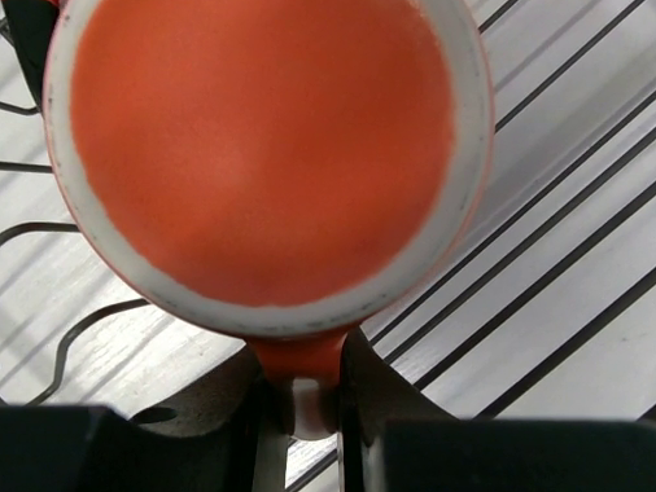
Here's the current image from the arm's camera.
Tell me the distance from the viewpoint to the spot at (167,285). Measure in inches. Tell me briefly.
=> The camera is 3.0 in from the spot at (167,285).
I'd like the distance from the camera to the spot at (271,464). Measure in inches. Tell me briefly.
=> The camera is 3.7 in from the spot at (271,464).
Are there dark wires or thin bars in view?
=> Yes, there are.
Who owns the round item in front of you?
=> I can't tell who owns it from a photo.
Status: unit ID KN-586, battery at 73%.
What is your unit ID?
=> My unit ID is KN-586.
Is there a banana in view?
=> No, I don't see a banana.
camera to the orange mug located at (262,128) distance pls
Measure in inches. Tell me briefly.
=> About 2.9 in from the camera.
